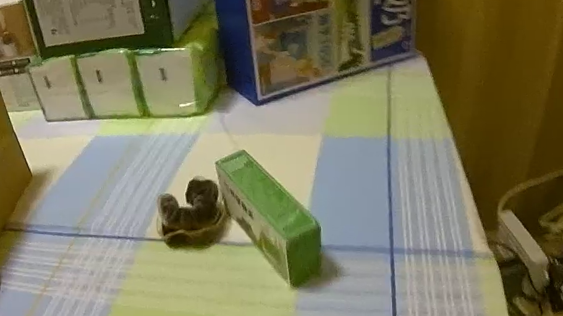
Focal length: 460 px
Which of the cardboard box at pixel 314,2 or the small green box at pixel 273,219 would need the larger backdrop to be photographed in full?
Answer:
the cardboard box
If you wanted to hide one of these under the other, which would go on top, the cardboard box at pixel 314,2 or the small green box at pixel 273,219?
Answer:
the cardboard box
